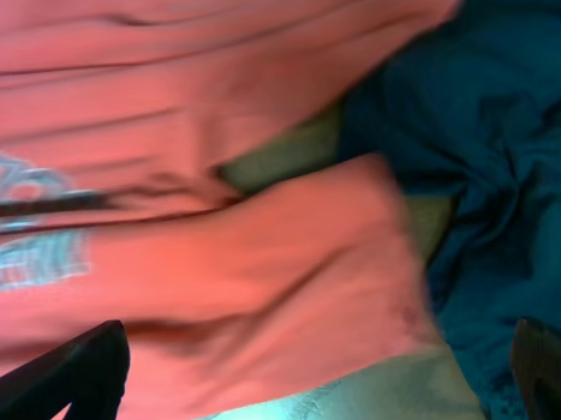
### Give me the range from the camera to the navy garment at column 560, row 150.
252 millimeters.

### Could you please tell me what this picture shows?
The picture shows a blurry, close-up view of coral-red fabric with a pale print, lying beside a crumpled dark blue cloth.

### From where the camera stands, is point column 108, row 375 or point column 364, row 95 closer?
Point column 108, row 375.

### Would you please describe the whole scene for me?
A coral-red piece of fabric with a pale printed design spreads across the left and middle of the view, and a rumpled dark blue cloth lies along the right side. Parts of a dull, lighter surface show between and below them. Dark shapes, likely the gripper's fingertips, poke in at the lower left and lower right corners, and the image is rather blurry.

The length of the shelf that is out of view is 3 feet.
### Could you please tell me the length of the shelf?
It is 3 feet.

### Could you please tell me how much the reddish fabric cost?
I'm sorry, but the photo can't show its price.

